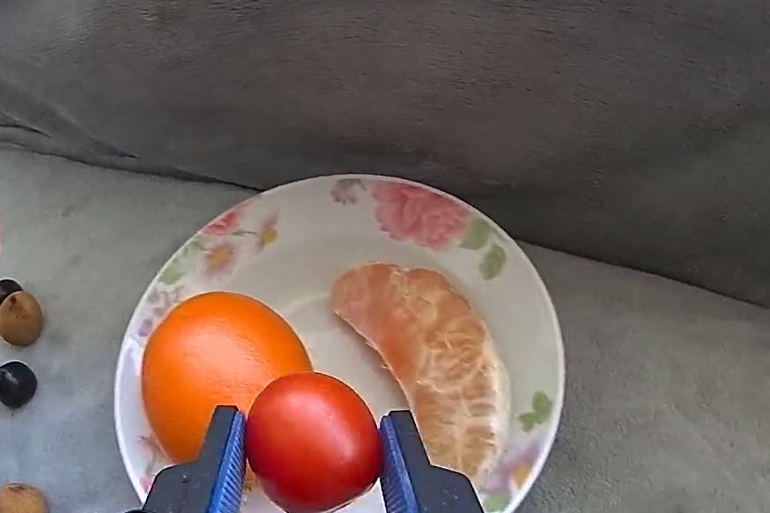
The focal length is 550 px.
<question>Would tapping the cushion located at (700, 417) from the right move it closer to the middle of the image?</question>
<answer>Yes.</answer>
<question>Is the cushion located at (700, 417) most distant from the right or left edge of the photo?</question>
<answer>Left.</answer>
